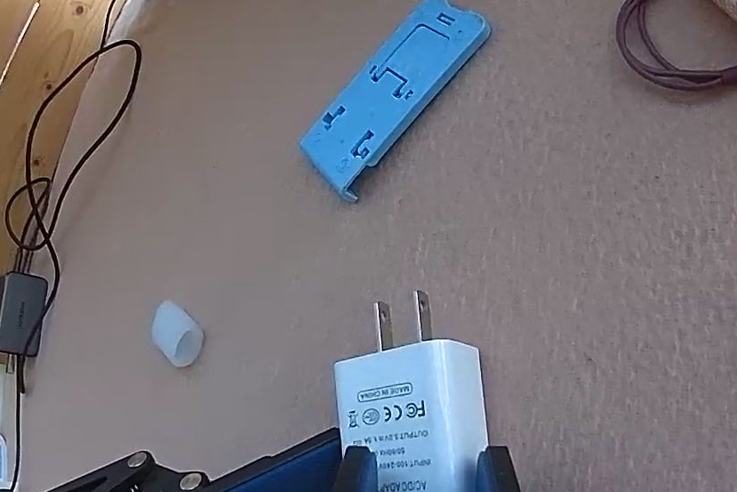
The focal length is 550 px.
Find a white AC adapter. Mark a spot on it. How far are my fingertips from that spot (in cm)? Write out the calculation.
Where the fingertips would meet: at (428, 473), depth ≈ 12.9 cm
White AC adapter: at (413, 402), depth ≈ 12.7 cm
Ahead = object depth − fingertip depth = 12.7 − 12.9 = -0.2 cm
Right of the fingertips ≈ -0.3 cm
Down from the fingertips ≈ -1.8 cm
Straight-line distance = √(ahead² + right² + down²) = √((-0.2)² + (-0.3)² + (-1.8)²) = 1.8 cm
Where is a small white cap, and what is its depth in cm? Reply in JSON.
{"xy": [177, 334], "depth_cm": 21.3}
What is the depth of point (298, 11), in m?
0.23
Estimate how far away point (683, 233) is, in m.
0.12
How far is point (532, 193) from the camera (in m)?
0.14
